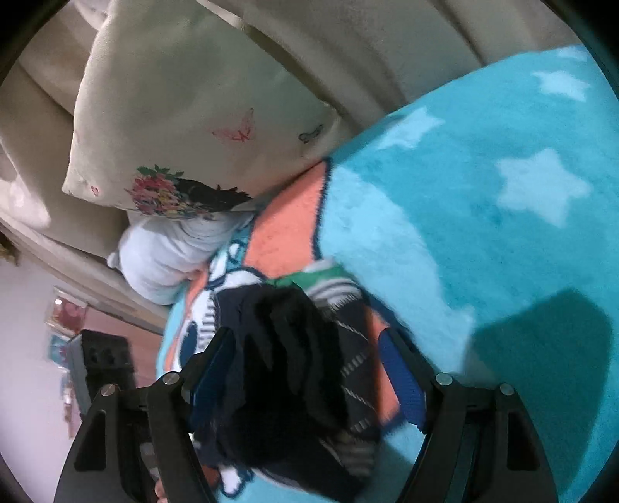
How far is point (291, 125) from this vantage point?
0.657 ft

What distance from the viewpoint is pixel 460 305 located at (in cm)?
9.2

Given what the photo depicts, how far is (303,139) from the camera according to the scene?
0.22 m

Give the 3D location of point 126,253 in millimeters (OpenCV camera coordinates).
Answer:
(-375, -25, 394)

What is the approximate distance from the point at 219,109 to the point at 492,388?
251 millimetres

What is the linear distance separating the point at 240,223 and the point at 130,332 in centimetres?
182.7

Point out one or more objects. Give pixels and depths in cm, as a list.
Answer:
- pants (294,368): 11.3 cm
- cream floral pillow (174,128): 15.8 cm
- teal blanket (484,232): 9.3 cm
- white plush cushion (166,263): 38.7 cm

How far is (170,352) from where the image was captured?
434mm

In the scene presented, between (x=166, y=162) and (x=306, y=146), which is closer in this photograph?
(x=166, y=162)

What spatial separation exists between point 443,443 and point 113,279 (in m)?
0.77

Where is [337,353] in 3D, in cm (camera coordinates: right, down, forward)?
(1.6, 4.4, 11.4)

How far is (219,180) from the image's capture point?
0.23m

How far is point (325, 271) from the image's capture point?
147 millimetres

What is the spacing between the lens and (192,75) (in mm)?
123

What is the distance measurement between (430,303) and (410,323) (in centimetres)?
1.4

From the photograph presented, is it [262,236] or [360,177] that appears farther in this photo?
[262,236]

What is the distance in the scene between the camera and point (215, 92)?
144 millimetres

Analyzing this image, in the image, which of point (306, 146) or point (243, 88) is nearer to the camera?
point (243, 88)
